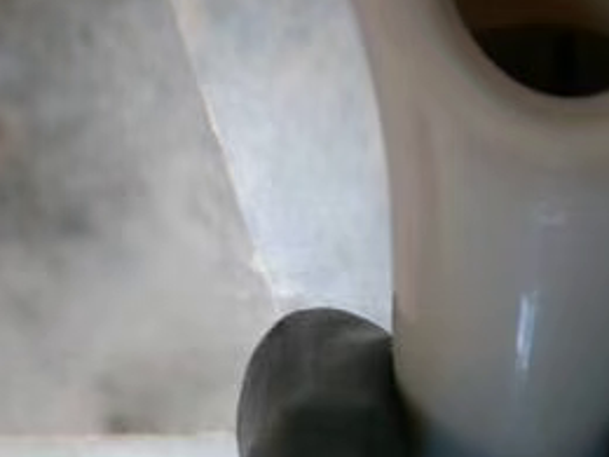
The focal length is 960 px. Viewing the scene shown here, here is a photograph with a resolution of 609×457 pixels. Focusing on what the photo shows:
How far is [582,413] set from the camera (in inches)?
2.93

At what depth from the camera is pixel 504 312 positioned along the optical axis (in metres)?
0.069

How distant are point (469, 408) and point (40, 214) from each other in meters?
0.640

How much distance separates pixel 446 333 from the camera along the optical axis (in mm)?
76

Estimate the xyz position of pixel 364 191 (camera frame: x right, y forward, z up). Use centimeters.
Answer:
(4.1, 64.3, 2.4)

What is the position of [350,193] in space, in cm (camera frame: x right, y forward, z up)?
(3.1, 64.4, 2.3)

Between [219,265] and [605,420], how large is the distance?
1.956 feet

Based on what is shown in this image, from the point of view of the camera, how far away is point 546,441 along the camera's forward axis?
0.252 feet

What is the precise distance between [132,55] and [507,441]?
1.994 feet

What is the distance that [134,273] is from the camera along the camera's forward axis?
68.0cm

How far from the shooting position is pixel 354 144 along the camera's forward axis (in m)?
0.642

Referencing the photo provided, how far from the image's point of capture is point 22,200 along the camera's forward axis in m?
0.687

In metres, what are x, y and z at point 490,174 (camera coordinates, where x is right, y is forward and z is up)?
(0.012, 0.062, 0.004)

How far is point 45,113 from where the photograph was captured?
0.674 m

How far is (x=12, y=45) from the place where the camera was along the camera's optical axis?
67.1 cm

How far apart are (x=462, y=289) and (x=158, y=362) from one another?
63.3 cm
